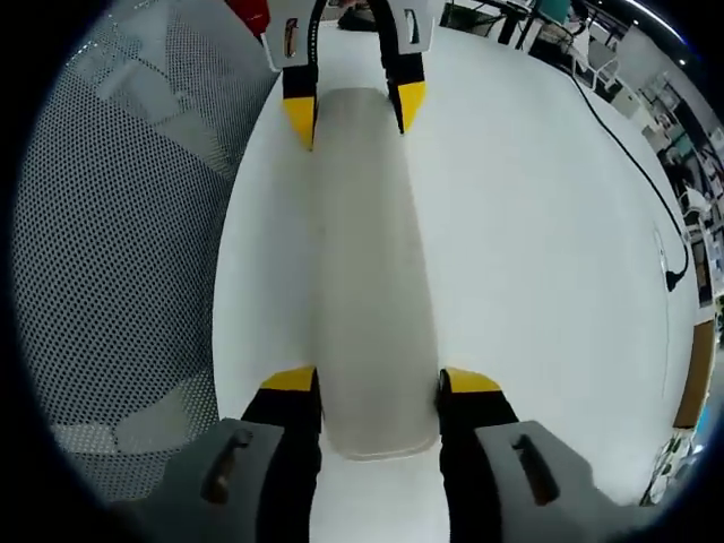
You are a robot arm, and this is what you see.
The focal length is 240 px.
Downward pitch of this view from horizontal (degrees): 75°
